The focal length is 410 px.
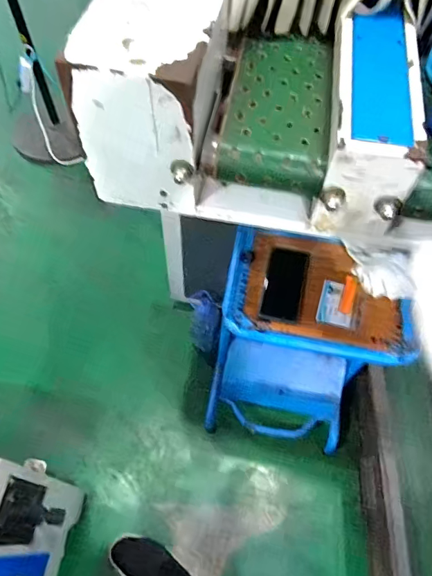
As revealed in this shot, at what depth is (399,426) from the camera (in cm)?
104.2

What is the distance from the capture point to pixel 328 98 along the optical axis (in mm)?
564

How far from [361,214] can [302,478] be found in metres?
0.895

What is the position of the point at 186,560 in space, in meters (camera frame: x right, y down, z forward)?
(-0.077, 0.715, 1.086)

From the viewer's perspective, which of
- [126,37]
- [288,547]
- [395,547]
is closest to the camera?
[126,37]

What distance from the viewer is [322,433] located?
125.4cm

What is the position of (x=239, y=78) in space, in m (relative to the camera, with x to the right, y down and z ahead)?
(0.034, -0.294, 0.581)

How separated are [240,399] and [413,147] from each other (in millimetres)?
877

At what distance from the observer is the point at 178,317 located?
1375 millimetres

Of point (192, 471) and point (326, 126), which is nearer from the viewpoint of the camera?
point (326, 126)

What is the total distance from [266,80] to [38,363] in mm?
1013

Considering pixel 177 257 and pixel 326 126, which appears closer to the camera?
pixel 326 126

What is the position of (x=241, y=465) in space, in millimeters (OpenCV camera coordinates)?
(74, 518, 1206)

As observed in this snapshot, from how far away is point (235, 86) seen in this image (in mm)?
570

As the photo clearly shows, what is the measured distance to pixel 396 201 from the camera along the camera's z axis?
19.74 inches

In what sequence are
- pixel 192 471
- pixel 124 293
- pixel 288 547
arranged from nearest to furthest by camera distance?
pixel 288 547 → pixel 192 471 → pixel 124 293

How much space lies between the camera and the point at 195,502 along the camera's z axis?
1.161 m

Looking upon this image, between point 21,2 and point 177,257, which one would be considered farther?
point 21,2

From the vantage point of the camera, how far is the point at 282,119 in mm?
539

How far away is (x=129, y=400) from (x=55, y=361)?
0.255 metres

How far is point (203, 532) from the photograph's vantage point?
3.684 feet

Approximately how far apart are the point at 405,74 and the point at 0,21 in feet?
4.965

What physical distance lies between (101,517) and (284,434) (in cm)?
55.3
